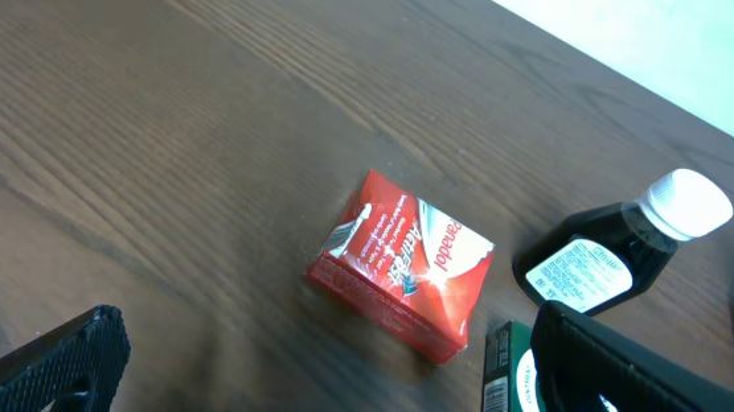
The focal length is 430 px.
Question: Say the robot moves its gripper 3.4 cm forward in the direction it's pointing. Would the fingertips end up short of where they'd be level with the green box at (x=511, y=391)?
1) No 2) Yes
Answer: 2

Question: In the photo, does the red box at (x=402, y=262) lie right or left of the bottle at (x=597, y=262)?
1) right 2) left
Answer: 2

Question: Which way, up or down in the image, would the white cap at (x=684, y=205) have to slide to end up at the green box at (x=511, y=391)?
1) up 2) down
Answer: 2

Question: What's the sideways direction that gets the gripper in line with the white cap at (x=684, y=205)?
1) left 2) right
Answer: 2

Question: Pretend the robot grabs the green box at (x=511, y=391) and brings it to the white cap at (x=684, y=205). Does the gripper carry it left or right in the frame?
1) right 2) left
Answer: 1

